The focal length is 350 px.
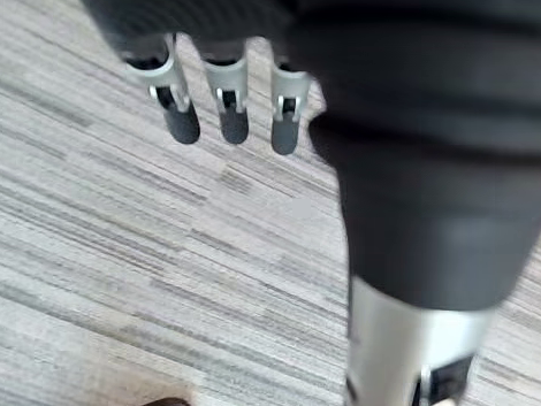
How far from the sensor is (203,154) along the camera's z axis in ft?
2.028

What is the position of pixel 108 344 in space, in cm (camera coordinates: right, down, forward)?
(-22.6, 19.8, 49.2)

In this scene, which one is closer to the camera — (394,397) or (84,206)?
(394,397)

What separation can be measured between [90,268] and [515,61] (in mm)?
559

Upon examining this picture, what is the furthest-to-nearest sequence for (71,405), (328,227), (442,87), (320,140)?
(328,227) > (71,405) > (320,140) > (442,87)

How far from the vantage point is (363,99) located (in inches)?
3.68

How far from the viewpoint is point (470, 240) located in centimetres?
9.6

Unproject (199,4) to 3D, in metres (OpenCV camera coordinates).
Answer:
(-0.024, -0.067, 0.120)

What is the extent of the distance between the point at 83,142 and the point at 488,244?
0.613 m

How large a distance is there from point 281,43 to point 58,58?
65.0cm

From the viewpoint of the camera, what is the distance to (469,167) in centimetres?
8.7

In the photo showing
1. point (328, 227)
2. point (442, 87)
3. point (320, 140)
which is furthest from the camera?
point (328, 227)

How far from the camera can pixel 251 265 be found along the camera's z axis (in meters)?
0.574

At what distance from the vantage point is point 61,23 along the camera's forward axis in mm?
637

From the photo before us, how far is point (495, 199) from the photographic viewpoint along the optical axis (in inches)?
3.47

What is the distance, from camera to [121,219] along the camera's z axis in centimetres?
55.2

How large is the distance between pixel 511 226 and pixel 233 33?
11.1cm

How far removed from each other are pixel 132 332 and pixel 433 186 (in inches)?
20.30

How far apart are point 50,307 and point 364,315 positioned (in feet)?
1.666

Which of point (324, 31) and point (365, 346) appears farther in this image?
point (365, 346)

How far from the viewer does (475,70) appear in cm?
7.8

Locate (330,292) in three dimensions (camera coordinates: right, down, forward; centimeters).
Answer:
(10.4, 15.4, 58.8)
